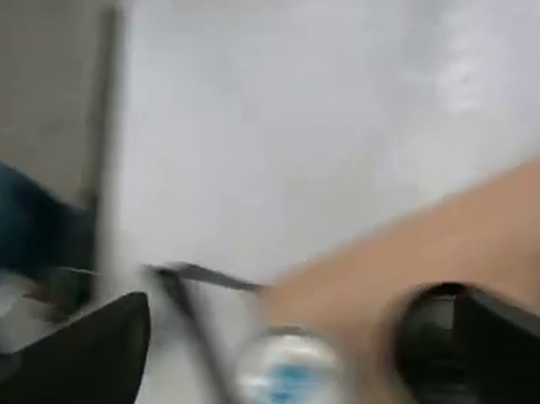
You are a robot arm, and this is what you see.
Q1. Tell me the up/down offset of the blue-topped can seen at [290, 379] relative to the end effector's line of sight in the wrist image.
A1. Down 77 mm

Q2. I want to know how far the blue-topped can seen at [290, 379] is from the camera.
A2. 211 mm

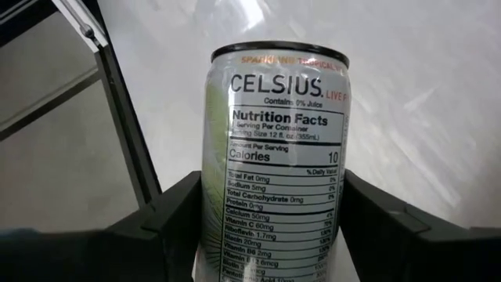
Q3. Tell me the up/down offset of the canned beverage seen at [273, 157] relative to the end effector's line of sight in the wrist image.
A3. Up 24 mm

Q4. I want to know how far the canned beverage seen at [273, 157] is from the camera.
A4. 77 mm

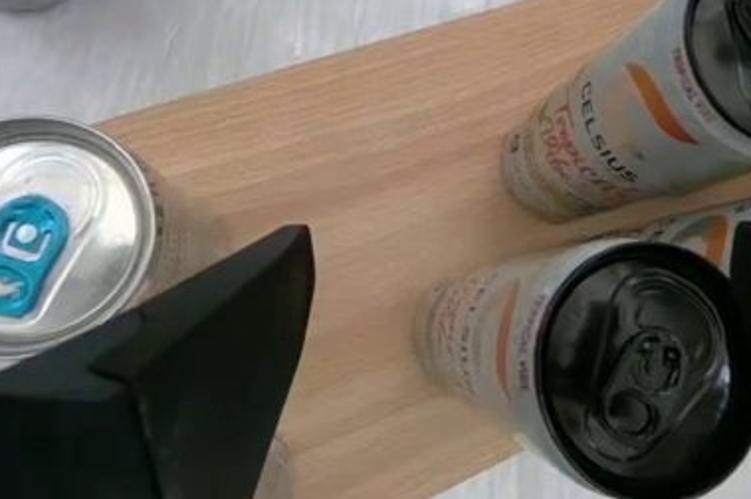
Q5. Tell me the up/down offset of the black-topped can seen at [635, 357] relative to the end effector's line of sight in the wrist image.
A5. Down 36 mm

Q6. I want to know how far the black-topped can seen at [635, 357] is from the camera.
A6. 143 mm

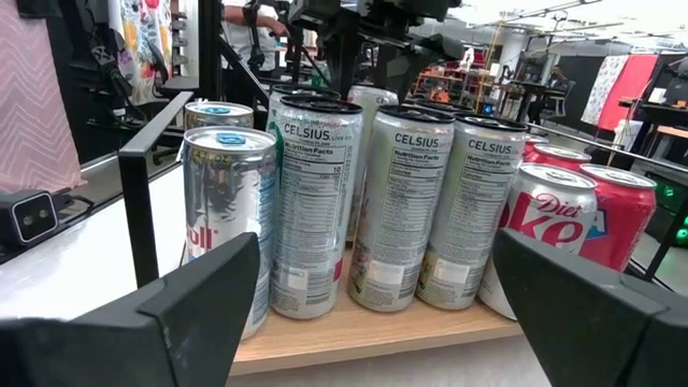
Q7. I want to know how far the thin black rail seen at [137, 204] is from the camera.
A7. 168 mm

